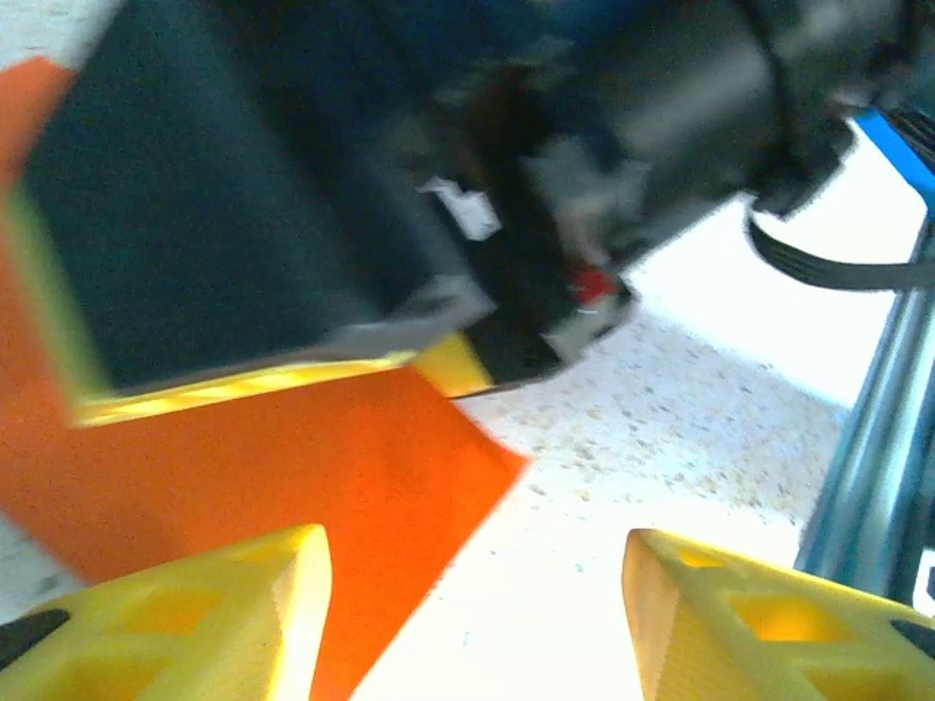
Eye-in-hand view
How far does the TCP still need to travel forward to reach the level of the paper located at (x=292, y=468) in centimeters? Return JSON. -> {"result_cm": 6.3}
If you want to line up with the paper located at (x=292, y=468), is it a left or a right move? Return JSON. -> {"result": "left"}
